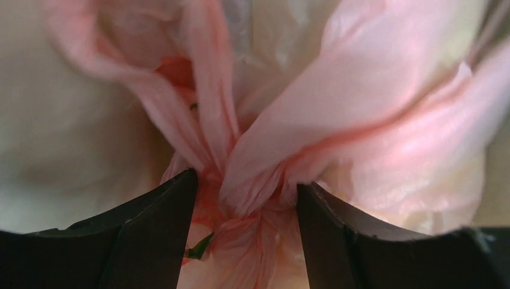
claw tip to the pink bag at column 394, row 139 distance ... 8.2 centimeters.
